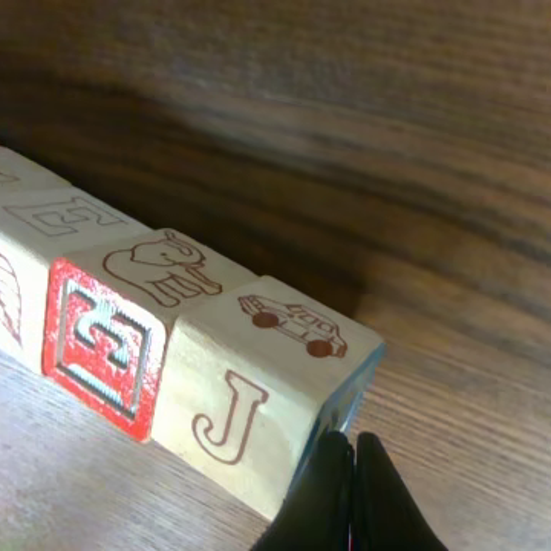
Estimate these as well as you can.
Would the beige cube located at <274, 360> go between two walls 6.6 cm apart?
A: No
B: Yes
B
